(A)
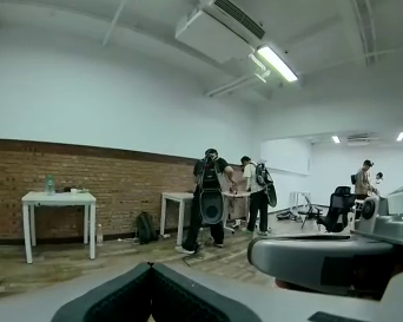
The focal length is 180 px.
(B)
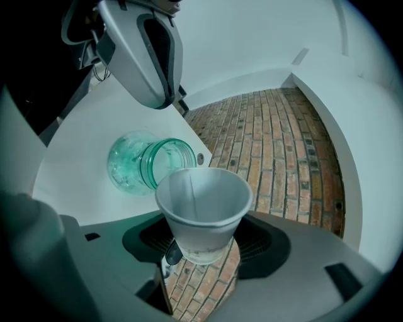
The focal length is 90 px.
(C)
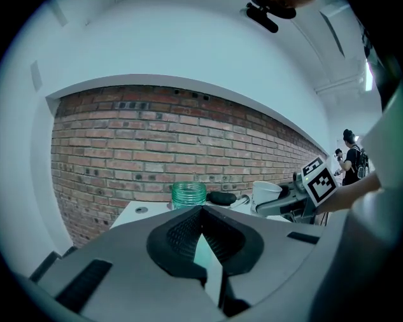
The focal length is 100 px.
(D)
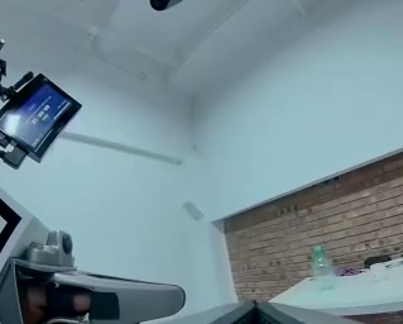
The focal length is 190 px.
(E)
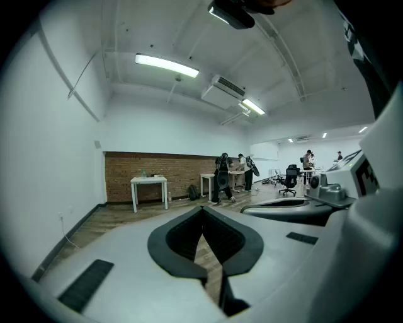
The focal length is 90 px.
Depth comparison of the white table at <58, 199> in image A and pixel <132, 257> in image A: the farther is pixel <132, 257> in image A.
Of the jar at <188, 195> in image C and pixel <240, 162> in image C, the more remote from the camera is pixel <240, 162> in image C.
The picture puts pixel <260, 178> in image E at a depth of 16.4 feet.
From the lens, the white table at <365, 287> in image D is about 1.7 feet away.
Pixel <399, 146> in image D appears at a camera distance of 2.5 feet.
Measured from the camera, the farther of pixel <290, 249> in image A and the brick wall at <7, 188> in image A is the brick wall at <7, 188> in image A.
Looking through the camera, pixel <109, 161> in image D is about 5.6 feet away.
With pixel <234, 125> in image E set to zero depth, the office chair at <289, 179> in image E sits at -5.6 feet.
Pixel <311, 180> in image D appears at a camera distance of 3.9 feet.
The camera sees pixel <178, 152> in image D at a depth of 7.3 feet.
